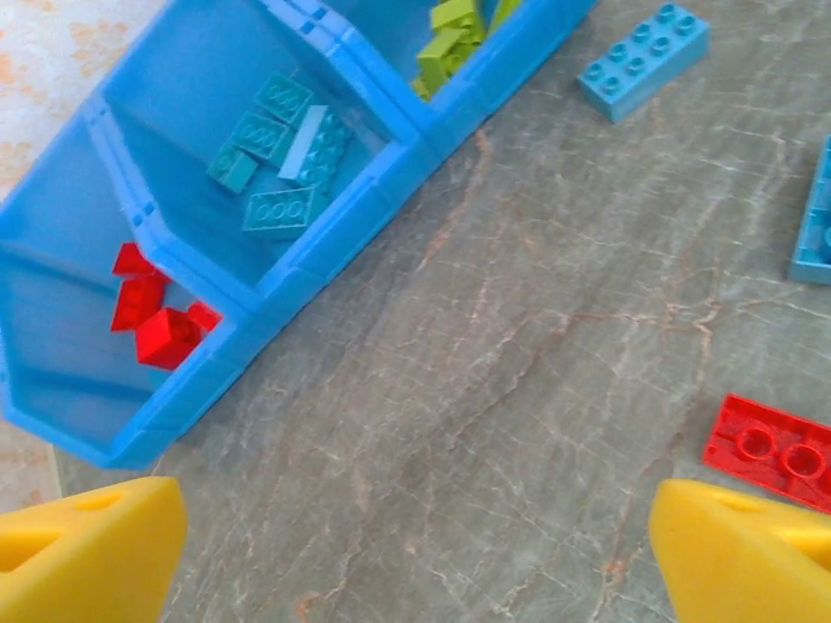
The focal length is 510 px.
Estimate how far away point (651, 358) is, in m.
0.256
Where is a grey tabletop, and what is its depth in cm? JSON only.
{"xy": [520, 390], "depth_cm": 28.3}
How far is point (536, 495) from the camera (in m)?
0.262
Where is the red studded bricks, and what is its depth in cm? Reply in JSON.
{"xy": [769, 449], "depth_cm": 20.6}
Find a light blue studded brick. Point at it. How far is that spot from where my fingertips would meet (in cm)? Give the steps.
Where the fingertips would meet: pixel (415, 501), depth ≈ 9.4 cm
Light blue studded brick: pixel (644, 57), depth ≈ 28.8 cm
Forward = object depth − fingertip depth = 28.8 − 9.4 = 19.4 cm
Right of the fingertips ≈ 13.3 cm
Down from the fingertips ≈ -18.0 cm
Distance = √(forward² + right² + down²) = √(19.4² + 13.3² + (-18.0)²) = 29.6 cm
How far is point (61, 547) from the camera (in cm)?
6.6
